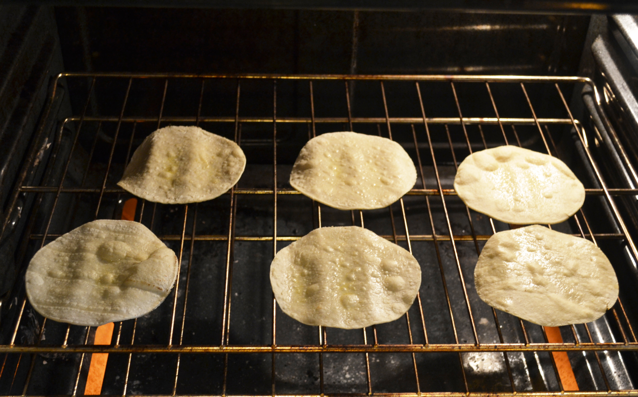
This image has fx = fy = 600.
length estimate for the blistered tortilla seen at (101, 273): 14.0 cm
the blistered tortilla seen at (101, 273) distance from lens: 55.6 cm
